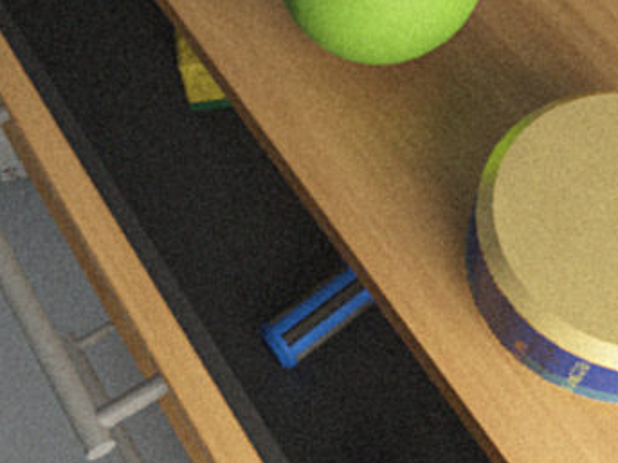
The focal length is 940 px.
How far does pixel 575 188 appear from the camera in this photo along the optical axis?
253mm

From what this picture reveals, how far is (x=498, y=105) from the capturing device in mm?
307

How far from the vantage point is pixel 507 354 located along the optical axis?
269 millimetres

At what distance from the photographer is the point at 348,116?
0.31 meters

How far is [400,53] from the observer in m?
0.29

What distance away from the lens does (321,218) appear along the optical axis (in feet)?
0.98
